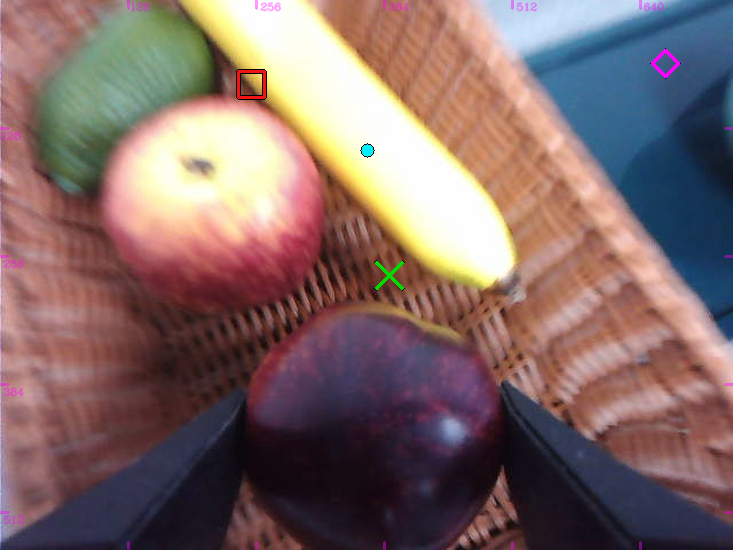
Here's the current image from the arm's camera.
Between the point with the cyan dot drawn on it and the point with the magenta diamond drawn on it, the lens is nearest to the point with the cyan dot drawn on it.
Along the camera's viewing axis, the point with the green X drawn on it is 8.6 in out.
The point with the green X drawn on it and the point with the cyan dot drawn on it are 2.1 in apart.
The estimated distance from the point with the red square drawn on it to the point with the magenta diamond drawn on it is 8.4 in.
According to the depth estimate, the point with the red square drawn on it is 8.0 in from the camera.
